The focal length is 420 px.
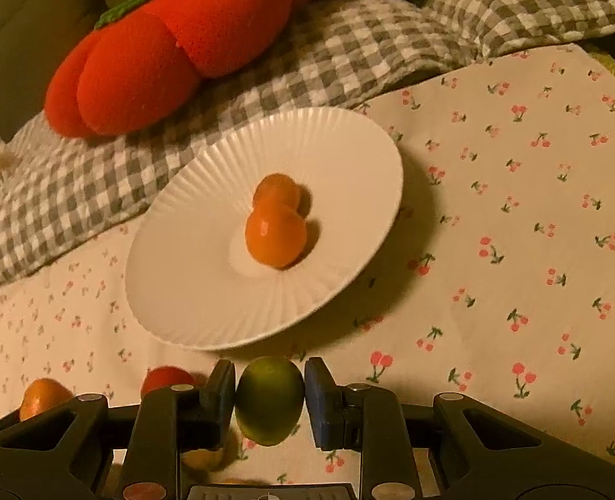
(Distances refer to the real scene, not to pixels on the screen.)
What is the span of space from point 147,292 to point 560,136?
0.315 metres

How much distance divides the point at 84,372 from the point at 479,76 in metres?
0.408

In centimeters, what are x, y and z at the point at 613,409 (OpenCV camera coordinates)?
(14.5, 7.2, 15.0)

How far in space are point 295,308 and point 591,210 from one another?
18.9cm

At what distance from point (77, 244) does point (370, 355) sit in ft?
1.189

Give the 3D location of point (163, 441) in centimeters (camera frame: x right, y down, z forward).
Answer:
(-2.6, 3.5, 7.0)

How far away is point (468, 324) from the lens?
21.3cm

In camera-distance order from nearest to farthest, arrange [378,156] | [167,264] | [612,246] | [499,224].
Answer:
1. [612,246]
2. [499,224]
3. [378,156]
4. [167,264]

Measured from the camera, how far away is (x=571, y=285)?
7.79 inches

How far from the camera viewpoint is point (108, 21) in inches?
15.76

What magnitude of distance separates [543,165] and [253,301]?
0.213 m

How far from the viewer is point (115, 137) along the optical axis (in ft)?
1.415

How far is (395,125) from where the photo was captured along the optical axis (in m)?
0.324

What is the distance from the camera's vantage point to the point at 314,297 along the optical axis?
0.222 m

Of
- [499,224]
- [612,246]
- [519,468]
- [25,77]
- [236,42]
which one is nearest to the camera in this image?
[519,468]

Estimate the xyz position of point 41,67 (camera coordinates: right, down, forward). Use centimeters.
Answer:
(-59.7, -42.8, 76.8)

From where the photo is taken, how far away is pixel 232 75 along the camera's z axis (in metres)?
0.409

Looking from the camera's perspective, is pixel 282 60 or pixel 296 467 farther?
pixel 282 60

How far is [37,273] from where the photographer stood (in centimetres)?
44.9

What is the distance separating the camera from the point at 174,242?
32.6cm

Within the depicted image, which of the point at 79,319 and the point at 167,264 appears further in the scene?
the point at 79,319

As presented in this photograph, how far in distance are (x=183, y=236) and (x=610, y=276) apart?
30.1cm

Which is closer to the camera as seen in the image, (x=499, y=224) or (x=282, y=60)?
(x=499, y=224)
